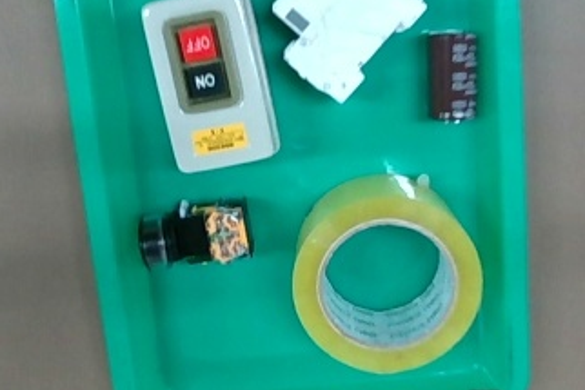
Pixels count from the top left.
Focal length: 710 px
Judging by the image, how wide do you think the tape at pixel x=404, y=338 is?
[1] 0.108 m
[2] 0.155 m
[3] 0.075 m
1
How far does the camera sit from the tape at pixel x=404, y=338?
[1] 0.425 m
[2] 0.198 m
1
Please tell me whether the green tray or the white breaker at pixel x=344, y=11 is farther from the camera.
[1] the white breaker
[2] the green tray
2
